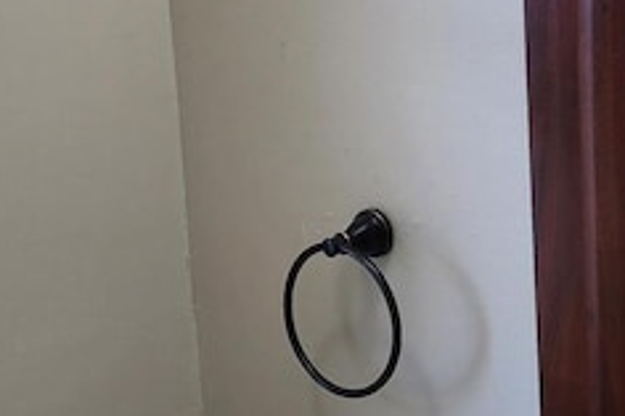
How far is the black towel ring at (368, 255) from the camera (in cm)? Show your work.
Edge pixels: (358, 212), (375, 397)
Real size ≈ 19.3 cm
Size in the image = √((375 − 358)² + (397 − 212)²) = 186 px
Focal length ≈ 1460 px
Depth = focal length × real size / size in the image = 1460 × 19.3 / 186 = 151.5 cm
